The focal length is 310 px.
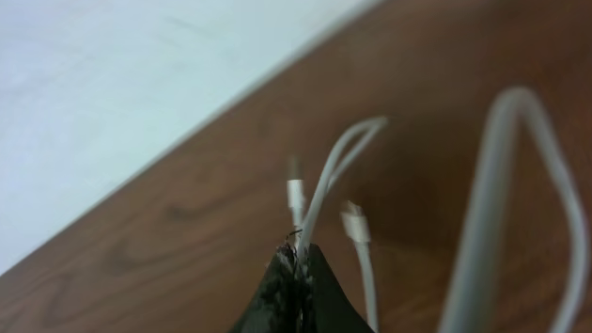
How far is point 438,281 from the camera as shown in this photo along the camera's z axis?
173 millimetres

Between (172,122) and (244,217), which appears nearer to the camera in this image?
(244,217)

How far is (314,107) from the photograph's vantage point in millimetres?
264

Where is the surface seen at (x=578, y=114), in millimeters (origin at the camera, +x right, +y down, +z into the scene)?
(164, -30, 178)

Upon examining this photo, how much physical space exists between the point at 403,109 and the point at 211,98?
0.179 meters

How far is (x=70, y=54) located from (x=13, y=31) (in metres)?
0.032

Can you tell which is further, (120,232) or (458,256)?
(120,232)

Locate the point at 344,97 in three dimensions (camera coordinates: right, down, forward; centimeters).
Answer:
(4.0, -5.8, 25.5)

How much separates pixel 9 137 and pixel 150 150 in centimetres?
11.1

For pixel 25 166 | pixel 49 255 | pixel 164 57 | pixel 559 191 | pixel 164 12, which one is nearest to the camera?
pixel 559 191

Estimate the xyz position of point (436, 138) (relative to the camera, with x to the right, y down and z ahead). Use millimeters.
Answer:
(95, -19, 207)

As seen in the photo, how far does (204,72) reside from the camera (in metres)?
0.275

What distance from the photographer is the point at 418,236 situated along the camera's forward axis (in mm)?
187

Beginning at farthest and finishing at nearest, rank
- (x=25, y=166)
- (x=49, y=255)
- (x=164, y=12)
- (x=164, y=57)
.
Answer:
(x=49, y=255), (x=25, y=166), (x=164, y=57), (x=164, y=12)

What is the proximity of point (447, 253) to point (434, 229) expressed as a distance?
0.049 feet

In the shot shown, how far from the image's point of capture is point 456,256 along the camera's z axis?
17.4 centimetres

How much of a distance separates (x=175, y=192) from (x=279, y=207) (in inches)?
4.67

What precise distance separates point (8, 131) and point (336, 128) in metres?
0.268

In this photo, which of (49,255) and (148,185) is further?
(49,255)

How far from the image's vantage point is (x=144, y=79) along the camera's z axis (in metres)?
0.257

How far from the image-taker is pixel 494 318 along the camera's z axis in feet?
0.513

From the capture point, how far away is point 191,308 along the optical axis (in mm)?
235

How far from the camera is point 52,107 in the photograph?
243mm
